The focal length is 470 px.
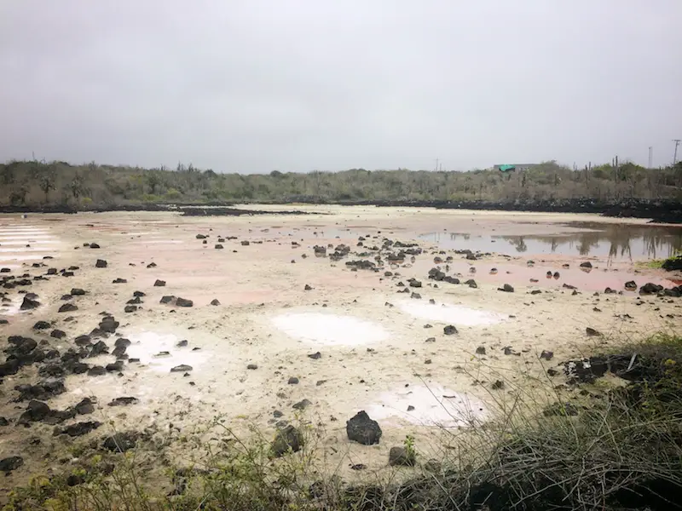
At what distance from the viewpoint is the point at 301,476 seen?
13.1ft

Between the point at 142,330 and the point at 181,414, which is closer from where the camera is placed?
the point at 181,414

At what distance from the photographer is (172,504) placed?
3.35 m

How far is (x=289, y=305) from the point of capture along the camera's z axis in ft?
32.8

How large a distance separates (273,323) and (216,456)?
4.55 meters

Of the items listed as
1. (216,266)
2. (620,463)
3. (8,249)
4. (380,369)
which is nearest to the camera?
(620,463)

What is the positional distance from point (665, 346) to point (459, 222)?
30.6m

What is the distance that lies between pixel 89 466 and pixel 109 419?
863mm

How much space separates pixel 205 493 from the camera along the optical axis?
318 centimetres

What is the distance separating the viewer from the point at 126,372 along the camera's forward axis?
20.5ft

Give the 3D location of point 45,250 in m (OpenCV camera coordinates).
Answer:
(-11.36, -0.18, 18.23)

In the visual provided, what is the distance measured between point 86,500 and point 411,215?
39453mm

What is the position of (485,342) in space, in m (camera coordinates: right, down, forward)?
(2.29, 1.39, 7.52)

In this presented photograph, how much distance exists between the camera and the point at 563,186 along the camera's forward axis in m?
63.1

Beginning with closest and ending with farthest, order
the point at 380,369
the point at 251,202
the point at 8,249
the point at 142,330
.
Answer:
the point at 380,369, the point at 142,330, the point at 8,249, the point at 251,202

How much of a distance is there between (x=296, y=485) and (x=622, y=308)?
29.3 feet

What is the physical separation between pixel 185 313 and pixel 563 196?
189 ft

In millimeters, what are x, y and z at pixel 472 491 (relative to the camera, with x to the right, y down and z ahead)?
(878, 1576, 3158)

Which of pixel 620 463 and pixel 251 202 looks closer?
pixel 620 463

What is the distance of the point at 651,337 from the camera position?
6375mm

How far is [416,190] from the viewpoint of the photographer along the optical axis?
77062mm

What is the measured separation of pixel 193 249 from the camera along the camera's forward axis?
18891 millimetres

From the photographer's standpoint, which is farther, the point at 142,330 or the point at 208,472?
the point at 142,330
